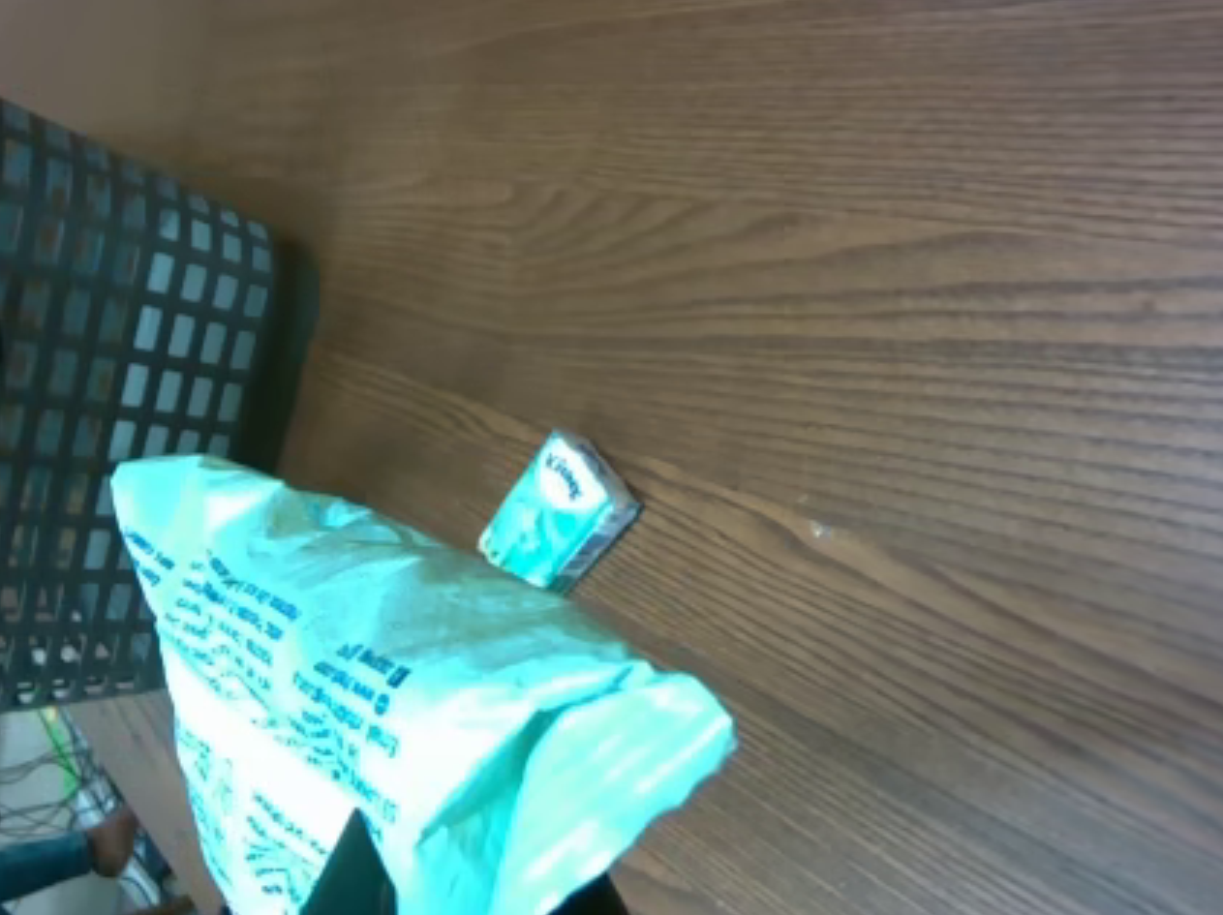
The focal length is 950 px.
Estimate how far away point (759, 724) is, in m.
0.382
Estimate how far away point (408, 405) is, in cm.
57.7
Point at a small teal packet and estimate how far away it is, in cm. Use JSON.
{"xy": [567, 512], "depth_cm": 43.3}
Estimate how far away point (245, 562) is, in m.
0.114
